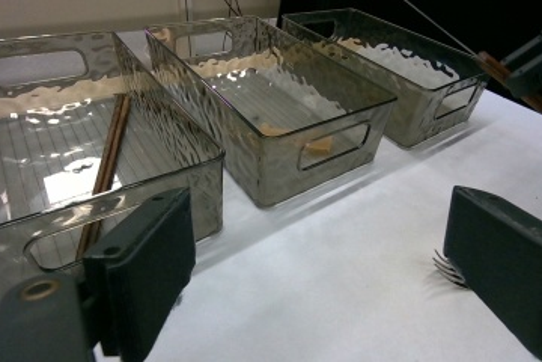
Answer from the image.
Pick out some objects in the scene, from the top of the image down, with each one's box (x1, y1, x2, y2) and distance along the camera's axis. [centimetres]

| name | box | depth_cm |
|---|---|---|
| clear gray plastic bin | [282, 9, 489, 148] | 47.6 |
| clear gray plastic bin | [146, 17, 396, 207] | 39.9 |
| orange wooden block | [306, 136, 333, 154] | 35.7 |
| silver metal fork | [432, 249, 468, 288] | 26.1 |

